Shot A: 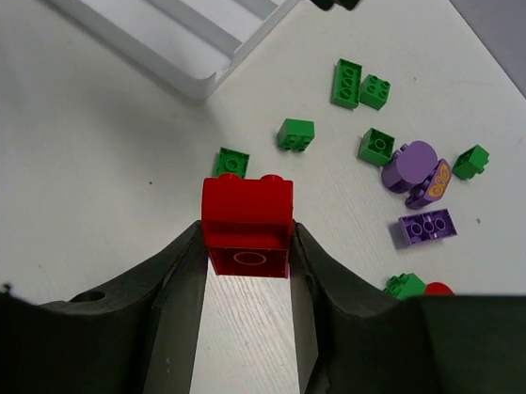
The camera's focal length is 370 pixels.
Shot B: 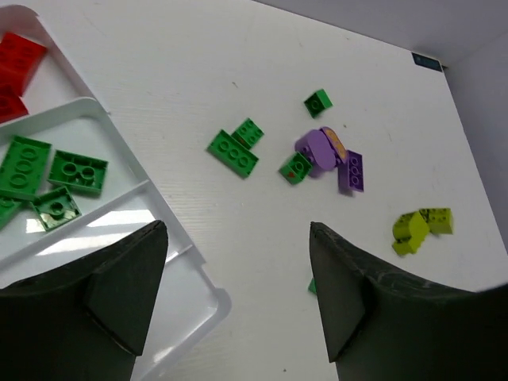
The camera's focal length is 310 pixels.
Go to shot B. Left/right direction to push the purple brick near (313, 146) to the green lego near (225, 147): left.
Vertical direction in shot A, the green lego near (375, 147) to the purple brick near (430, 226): down.
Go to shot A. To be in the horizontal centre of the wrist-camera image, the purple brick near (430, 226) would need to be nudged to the left.
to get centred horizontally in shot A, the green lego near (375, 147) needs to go left.
